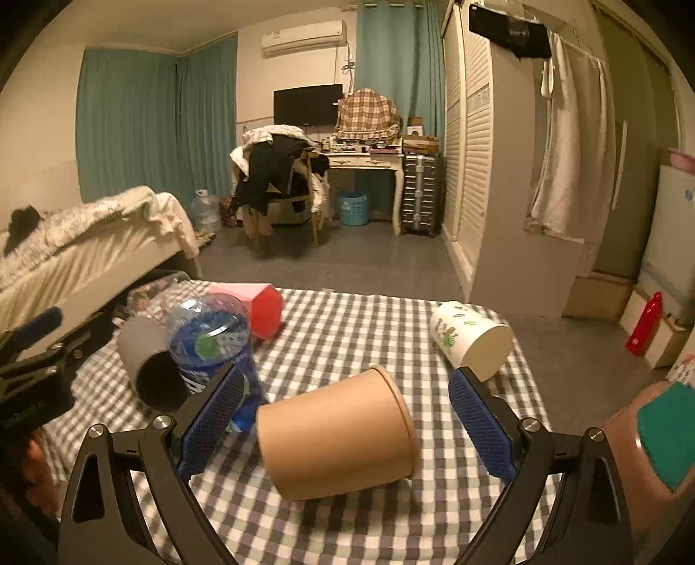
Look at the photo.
How far from the camera would you say the tan paper cup at column 339, row 434 is? Answer in m. Approximately 0.14 metres
How far is pixel column 266, row 202 from where the picture was taken? Answer in m. Approximately 1.64 metres
Check the photo: how much farther is pixel column 421, row 214 than pixel column 153, row 392? Answer in m. Approximately 1.97 metres
Next, the distance between the tan paper cup at column 339, row 434 and pixel column 415, row 372. Answer in m. Approximately 0.16 metres
Determine the distance from pixel column 266, row 202 to pixel column 190, row 154. Answer in m. Approximately 2.30 metres
Which is closer to where the photo was taken from, pixel column 415, row 372 or pixel column 313, row 190? Pixel column 415, row 372
